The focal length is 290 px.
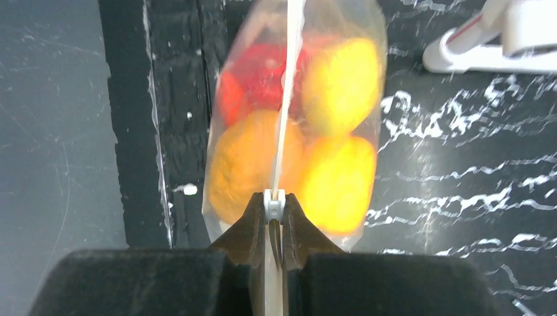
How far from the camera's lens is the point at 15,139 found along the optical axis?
1.144 feet

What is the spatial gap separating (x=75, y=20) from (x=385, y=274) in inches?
17.61

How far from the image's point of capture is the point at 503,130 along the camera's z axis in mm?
346

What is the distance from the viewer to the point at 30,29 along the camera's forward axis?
1.133ft

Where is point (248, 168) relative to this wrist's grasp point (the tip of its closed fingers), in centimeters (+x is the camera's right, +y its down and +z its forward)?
(-1.6, -1.5, 2.0)

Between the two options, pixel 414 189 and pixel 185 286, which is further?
pixel 414 189

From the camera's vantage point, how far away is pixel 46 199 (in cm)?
35.0

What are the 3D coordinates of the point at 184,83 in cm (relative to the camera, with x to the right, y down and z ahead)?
(-11.7, -9.5, 34.9)

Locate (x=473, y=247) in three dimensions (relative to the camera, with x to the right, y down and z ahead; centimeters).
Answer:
(24.1, 10.8, 35.0)

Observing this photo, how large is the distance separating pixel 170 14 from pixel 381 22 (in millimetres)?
259

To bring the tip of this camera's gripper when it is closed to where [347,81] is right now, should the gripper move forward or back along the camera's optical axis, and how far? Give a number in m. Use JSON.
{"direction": "forward", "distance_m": 0.028}

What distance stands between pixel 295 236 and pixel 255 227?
0.02 meters

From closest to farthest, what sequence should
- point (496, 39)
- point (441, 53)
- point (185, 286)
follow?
point (185, 286) < point (441, 53) < point (496, 39)

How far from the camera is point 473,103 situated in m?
0.34

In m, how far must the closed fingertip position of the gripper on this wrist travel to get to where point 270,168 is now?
0.02

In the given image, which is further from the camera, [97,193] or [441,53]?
[97,193]

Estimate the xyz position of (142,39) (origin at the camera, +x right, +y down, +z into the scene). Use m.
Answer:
(-0.166, -0.148, 0.345)

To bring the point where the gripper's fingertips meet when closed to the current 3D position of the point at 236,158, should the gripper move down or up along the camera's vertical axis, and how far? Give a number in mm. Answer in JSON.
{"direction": "up", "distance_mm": 20}

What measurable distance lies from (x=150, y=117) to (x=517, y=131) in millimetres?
451

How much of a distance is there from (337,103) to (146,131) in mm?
261

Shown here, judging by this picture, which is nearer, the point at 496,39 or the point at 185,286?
the point at 185,286

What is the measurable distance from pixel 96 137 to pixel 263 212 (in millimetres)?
323

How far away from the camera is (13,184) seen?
35.0 cm

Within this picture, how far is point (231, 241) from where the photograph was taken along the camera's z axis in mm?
83

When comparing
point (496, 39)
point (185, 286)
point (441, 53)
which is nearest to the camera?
point (185, 286)

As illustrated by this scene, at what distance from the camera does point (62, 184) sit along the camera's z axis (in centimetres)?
34.9

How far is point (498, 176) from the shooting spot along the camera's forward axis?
1.140ft
